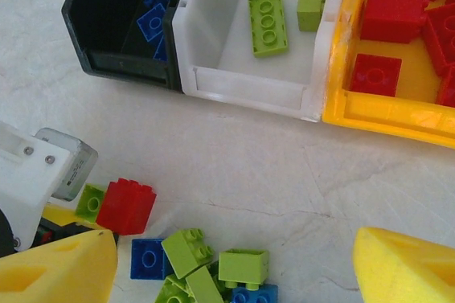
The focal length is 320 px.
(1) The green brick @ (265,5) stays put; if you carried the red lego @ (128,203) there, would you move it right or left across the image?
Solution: right
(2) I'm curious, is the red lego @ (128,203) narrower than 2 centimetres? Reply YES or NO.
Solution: NO
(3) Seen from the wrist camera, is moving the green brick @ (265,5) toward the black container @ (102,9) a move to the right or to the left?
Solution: left
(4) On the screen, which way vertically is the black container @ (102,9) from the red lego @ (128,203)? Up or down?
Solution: up
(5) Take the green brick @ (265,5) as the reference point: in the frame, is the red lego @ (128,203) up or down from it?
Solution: down
